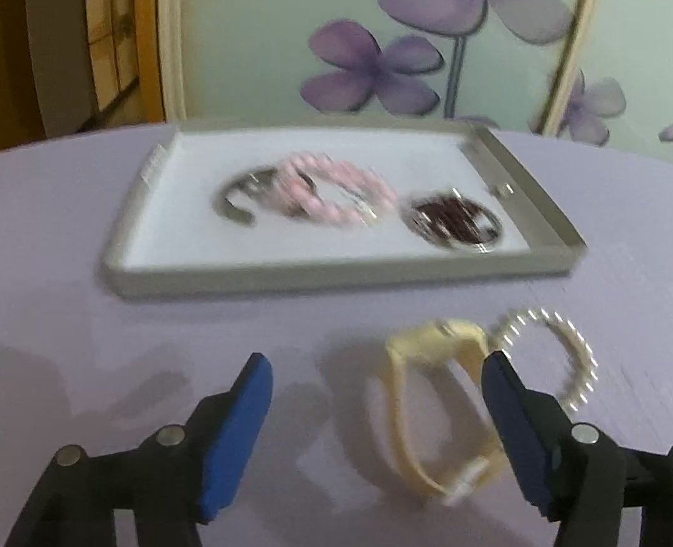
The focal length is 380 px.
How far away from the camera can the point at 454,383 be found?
0.18 metres

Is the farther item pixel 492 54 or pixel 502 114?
pixel 502 114

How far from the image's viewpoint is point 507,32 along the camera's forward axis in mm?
597

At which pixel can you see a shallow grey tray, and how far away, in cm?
(330, 274), 20.1 cm

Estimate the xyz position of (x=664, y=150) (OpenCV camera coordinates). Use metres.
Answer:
(1.073, -0.410, 0.867)

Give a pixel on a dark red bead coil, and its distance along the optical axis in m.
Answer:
(455, 221), 0.256 m

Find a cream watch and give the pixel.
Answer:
(436, 401)

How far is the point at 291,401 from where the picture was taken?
0.545 ft

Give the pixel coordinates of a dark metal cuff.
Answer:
(245, 187)

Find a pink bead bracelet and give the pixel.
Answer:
[340, 192]

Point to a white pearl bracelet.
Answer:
(558, 354)

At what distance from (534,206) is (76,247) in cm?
34.6

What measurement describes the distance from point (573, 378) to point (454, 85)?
0.68m

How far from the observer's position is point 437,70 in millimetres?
659

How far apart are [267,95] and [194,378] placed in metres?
0.63

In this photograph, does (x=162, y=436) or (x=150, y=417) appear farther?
(x=150, y=417)

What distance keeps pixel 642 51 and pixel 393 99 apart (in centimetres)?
70.7

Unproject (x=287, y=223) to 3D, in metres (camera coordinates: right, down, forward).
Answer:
(-0.033, -0.033, 0.250)

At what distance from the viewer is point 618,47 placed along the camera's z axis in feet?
2.04

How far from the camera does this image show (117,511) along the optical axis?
11.8cm

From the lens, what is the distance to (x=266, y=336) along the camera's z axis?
0.623ft

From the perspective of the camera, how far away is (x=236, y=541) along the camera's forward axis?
0.392ft

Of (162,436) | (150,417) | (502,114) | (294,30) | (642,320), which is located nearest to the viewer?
(162,436)
